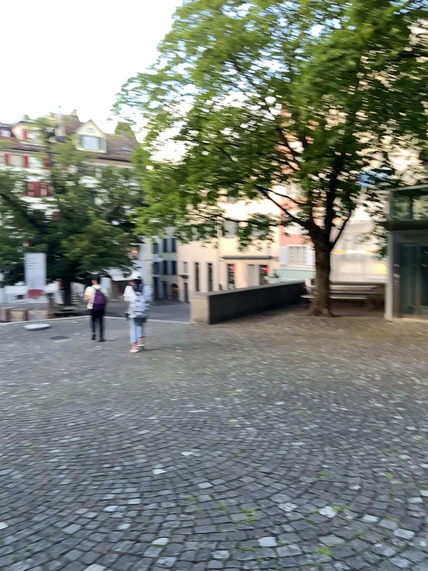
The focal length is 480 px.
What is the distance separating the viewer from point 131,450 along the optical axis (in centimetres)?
373

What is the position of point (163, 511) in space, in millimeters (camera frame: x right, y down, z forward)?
(-287, 1318, 2719)

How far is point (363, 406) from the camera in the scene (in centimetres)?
459

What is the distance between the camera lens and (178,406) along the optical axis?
497cm

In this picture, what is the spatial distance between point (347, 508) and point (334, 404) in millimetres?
2157

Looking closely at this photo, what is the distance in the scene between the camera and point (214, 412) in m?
4.68

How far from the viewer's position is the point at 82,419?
183 inches

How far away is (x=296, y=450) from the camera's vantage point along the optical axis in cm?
356

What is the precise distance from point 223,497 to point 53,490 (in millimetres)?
1116

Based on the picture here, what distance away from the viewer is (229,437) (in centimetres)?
394

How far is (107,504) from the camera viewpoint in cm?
284

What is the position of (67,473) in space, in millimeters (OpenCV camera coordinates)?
(-1029, 1361, 3359)

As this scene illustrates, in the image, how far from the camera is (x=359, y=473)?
3.09 m

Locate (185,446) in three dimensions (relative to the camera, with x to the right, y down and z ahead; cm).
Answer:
(-22, 132, 377)
